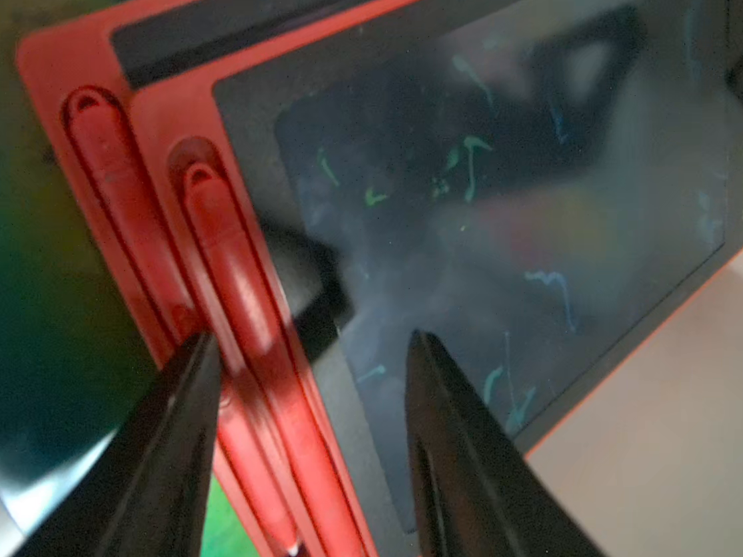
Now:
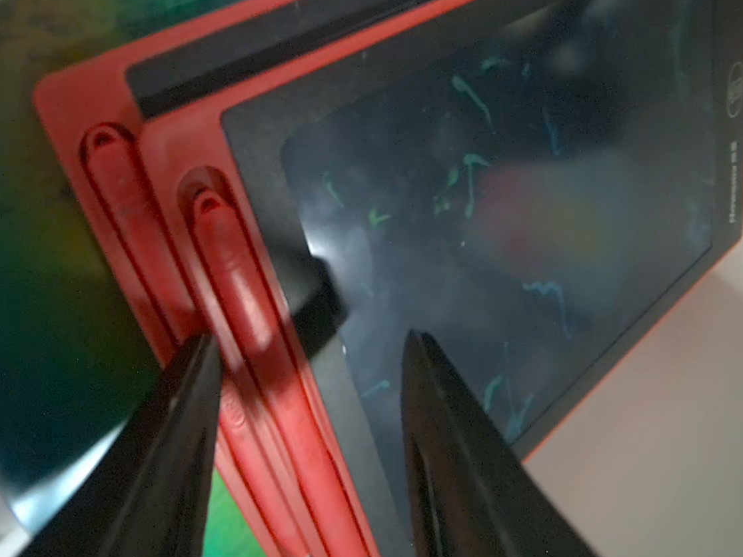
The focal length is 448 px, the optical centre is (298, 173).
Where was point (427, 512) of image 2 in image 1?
on the gripper
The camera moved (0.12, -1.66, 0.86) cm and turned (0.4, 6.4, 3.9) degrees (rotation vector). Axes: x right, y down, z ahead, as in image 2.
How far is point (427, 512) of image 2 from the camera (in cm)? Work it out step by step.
Match in image 1: it moves with the camera, so can't triangulate
Estimated depth ~ 8.4 cm
